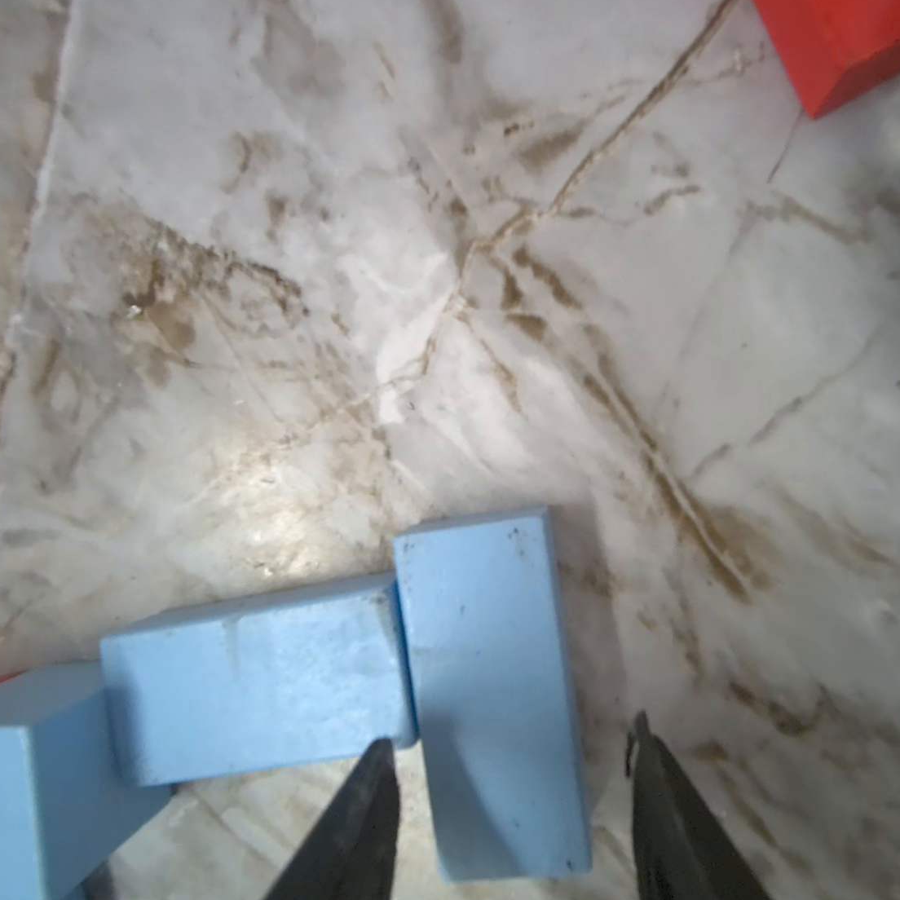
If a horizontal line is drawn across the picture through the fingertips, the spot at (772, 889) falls below it.
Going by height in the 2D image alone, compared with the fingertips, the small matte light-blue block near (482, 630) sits higher.
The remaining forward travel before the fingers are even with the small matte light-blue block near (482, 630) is 1.2 cm.
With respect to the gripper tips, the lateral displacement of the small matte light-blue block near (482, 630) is 0.7 cm to the left.
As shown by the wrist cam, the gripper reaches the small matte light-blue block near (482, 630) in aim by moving up.
